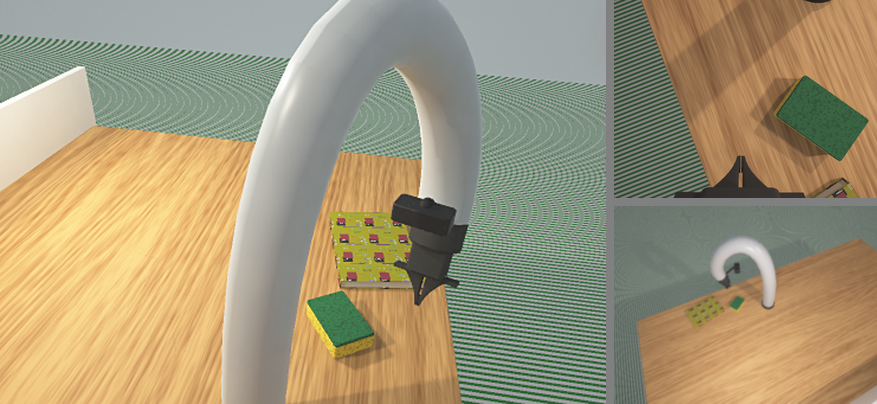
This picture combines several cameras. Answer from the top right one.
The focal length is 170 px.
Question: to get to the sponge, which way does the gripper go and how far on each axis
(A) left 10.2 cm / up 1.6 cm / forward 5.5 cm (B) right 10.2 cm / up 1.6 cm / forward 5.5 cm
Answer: (B)

